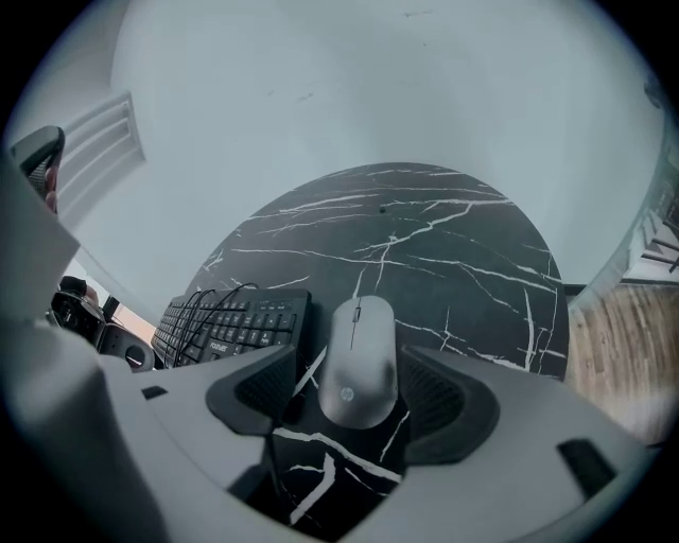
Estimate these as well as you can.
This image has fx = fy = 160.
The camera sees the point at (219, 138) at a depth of 536 mm.
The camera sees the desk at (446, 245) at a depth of 186 mm.
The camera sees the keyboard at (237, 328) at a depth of 174 mm.
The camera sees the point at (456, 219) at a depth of 209 mm.
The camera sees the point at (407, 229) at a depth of 229 mm.
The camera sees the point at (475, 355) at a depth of 101 mm.
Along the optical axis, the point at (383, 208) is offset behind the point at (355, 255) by 59 mm.
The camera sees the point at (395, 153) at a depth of 448 mm.
